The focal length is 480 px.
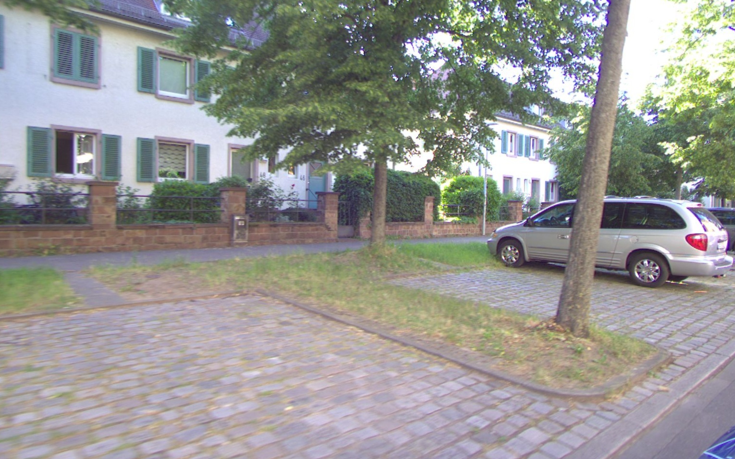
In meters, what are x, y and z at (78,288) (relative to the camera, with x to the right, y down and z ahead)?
(-4.14, 0.82, 6.59)

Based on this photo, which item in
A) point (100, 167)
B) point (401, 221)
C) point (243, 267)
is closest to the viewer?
point (243, 267)

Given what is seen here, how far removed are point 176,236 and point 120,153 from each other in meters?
4.56

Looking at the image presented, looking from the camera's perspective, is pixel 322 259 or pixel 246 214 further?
pixel 246 214

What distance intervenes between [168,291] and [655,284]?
905 centimetres

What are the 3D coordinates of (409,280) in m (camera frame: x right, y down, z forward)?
(0.77, 0.93, 9.15)

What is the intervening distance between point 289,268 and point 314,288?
5.54 ft

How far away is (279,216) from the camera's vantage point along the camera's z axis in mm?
14884

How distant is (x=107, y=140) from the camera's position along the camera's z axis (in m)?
13.9

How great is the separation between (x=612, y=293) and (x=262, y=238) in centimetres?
867

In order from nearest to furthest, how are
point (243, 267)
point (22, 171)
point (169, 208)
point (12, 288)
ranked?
point (12, 288)
point (243, 267)
point (169, 208)
point (22, 171)

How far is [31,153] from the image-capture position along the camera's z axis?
495 inches

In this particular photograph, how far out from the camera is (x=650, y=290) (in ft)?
30.2

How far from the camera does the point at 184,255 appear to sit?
9.16 meters

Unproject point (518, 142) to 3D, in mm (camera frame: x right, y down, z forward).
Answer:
(9425, -5296, 30509)

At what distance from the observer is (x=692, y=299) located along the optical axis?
27.9 feet

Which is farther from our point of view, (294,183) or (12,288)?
(294,183)

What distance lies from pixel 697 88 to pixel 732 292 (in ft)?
27.6

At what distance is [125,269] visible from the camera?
7712 mm

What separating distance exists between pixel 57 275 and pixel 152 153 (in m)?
8.79

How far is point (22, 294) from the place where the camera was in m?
5.92

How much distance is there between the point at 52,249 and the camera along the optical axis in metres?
9.67

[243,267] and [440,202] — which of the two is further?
[440,202]
